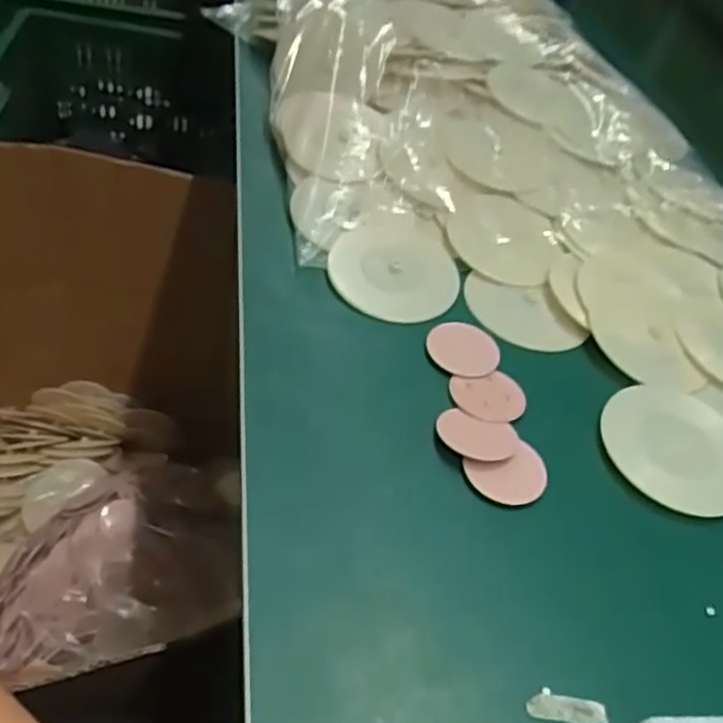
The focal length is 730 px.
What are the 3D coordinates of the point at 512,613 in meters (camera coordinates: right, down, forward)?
(0.069, 0.115, 0.332)

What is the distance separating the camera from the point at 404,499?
14.21 inches

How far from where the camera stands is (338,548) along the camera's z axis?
0.339 m

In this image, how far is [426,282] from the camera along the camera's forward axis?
0.466 m

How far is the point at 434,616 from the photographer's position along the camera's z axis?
0.323 metres

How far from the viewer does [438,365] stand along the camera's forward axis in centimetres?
42.1

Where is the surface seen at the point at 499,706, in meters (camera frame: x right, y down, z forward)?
(0.057, 0.143, 0.303)

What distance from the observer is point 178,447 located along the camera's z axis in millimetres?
966

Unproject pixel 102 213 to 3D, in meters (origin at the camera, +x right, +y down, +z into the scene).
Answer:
(-0.298, -0.170, 0.837)

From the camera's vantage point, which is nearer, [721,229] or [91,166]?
[721,229]

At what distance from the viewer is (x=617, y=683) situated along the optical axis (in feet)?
1.037

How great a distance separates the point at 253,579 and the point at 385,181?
0.281 metres

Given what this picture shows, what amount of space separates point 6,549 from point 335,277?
574mm

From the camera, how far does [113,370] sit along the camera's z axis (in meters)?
1.062

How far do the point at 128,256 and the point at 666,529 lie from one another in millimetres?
710

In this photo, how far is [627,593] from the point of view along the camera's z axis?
0.345 m

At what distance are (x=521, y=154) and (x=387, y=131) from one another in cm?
10.8

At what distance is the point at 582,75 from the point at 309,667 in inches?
21.39

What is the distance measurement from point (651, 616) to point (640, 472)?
79 millimetres

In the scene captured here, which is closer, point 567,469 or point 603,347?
point 567,469

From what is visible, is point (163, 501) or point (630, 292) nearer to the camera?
point (630, 292)

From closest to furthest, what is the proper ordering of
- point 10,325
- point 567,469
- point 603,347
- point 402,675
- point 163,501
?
1. point 402,675
2. point 567,469
3. point 603,347
4. point 163,501
5. point 10,325

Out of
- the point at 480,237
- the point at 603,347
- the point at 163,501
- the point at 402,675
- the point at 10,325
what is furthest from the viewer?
the point at 10,325
